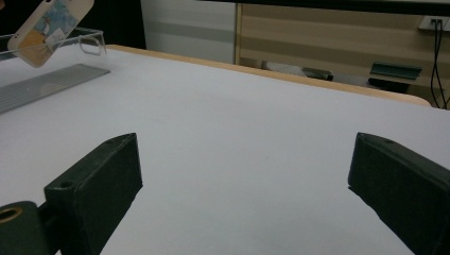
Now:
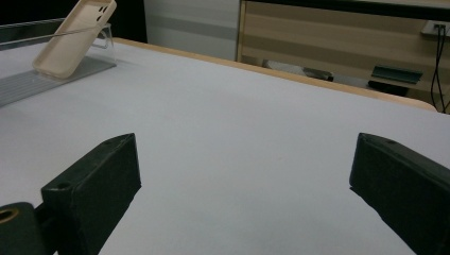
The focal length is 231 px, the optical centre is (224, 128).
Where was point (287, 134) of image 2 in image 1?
[278, 134]
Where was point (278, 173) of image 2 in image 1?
[267, 173]
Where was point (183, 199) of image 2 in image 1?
[170, 201]
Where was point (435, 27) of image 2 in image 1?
[432, 21]
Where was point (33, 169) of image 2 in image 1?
[23, 176]
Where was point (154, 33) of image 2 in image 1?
[152, 39]
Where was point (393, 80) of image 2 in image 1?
[392, 76]
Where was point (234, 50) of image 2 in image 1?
[231, 53]
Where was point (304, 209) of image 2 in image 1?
[292, 208]
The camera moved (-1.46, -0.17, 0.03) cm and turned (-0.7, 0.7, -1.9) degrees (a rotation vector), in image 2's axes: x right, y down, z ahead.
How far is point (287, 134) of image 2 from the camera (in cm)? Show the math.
Match in image 1: (278, 134)
Lens distortion: small
Without the rotation = (278, 134) rotated by (0.7, -0.7, 1.9) degrees = (275, 133)
Parallax in x = 275 - 287 = -12 px
Pixels from centre = 275 - 224 = 51 px
Depth = (focal length * move right - pixels from centre * move ahead) / parallax = (231 * (-1.46) - 51 * 0.03) / (-12) = (-337.26 - 1.53) / (-12) = -338.79 / (-12) = 28.2 cm
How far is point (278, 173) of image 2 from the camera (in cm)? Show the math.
Match in image 1: (267, 173)
Lens distortion: small
Without the rotation = (267, 173) rotated by (0.7, -0.7, 1.9) degrees = (263, 171)
Parallax in x = 263 - 278 = -15 px
Pixels from centre = 263 - 224 = 39 px
Depth = (focal length * move right - pixels from centre * move ahead) / parallax = (231 * (-1.46) - 39 * 0.03) / (-15) = (-337.26 - 1.17) / (-15) = -338.43 / (-15) = 22.6 cm
